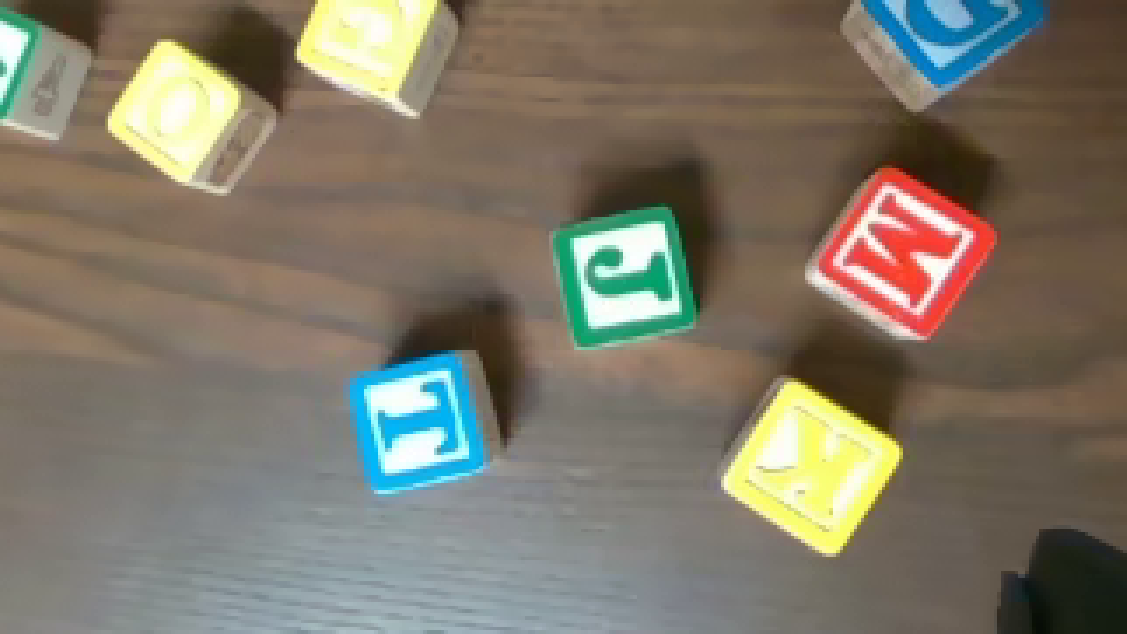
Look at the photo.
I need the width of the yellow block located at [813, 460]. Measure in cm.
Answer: 3.1 cm
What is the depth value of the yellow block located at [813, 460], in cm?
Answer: 26.0 cm
